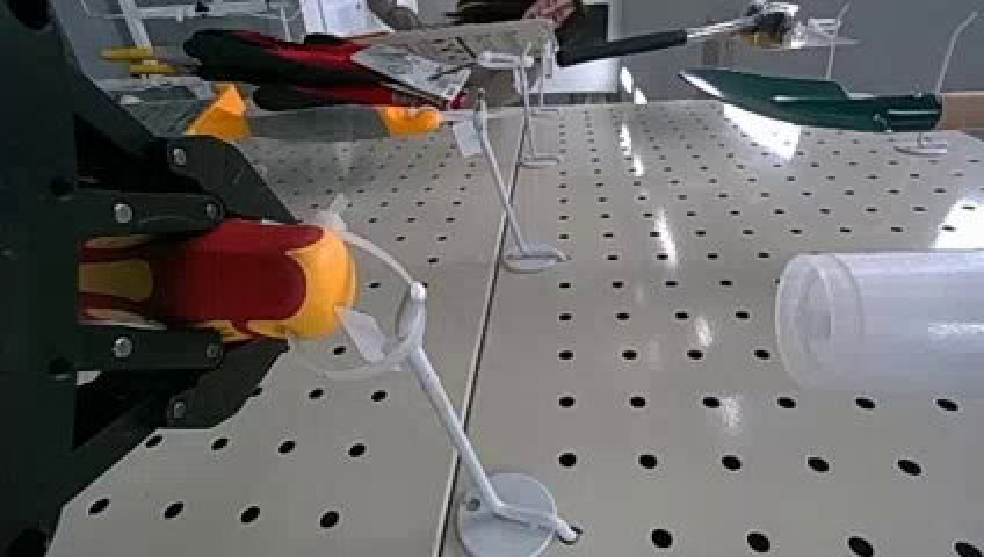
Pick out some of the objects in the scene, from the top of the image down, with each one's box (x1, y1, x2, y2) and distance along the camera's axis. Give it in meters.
white hook stand: [896, 12, 979, 158]; 0.410 m
green garden trowel: [680, 67, 984, 132]; 0.238 m
orange plastic object: [186, 84, 253, 142]; 0.289 m
white hook stand: [473, 97, 569, 274]; 0.305 m
orange plastic object: [376, 107, 443, 137]; 0.265 m
clear plastic cylinder: [775, 251, 984, 397]; 0.095 m
white hook stand: [397, 283, 580, 557]; 0.160 m

